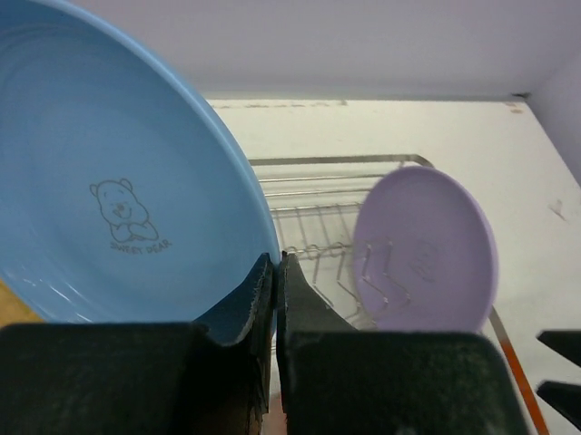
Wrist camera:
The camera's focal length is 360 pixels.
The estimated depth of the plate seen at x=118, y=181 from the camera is 17.1cm.
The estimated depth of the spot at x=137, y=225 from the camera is 18.0cm.
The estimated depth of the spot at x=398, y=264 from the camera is 41.0cm.
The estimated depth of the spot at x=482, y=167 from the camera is 63.6cm.
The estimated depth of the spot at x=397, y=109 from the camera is 65.0cm.
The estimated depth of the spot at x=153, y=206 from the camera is 17.2cm.
